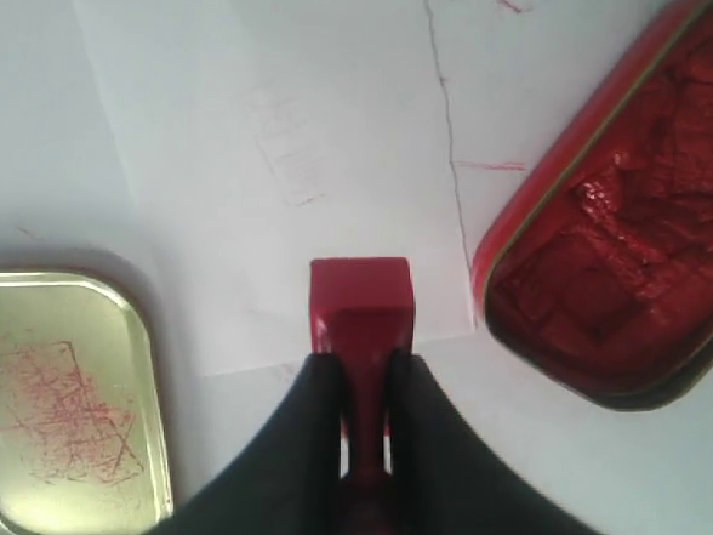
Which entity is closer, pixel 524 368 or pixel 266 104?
pixel 266 104

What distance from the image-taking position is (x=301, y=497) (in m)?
0.072

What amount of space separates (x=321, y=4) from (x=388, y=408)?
123 millimetres

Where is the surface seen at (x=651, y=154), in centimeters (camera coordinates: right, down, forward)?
(9.0, -3.5, 18.3)

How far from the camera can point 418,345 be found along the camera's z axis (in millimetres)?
216

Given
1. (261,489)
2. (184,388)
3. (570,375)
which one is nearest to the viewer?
(261,489)

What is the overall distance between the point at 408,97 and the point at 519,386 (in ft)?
0.371

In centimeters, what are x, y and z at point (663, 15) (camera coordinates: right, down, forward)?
(9.1, -7.5, 17.6)

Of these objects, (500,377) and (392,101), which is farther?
(500,377)

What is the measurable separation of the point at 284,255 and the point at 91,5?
3.73 inches

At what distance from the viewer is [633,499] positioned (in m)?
0.244

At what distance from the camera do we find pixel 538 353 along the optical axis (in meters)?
0.198

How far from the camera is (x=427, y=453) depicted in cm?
8.3

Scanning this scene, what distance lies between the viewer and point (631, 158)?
0.182 meters

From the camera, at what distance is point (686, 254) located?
0.637 ft

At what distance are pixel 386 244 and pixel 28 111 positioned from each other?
0.393ft

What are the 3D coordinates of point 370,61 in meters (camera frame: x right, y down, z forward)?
(0.004, -0.063, 0.180)

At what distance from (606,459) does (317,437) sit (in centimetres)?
18.8

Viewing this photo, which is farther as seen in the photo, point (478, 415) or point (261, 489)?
point (478, 415)

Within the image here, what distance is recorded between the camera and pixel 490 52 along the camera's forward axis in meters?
0.180

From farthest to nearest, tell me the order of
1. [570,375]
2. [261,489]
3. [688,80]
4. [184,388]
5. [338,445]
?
1. [184,388]
2. [570,375]
3. [688,80]
4. [338,445]
5. [261,489]

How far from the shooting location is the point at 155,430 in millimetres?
224

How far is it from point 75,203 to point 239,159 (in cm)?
5.6
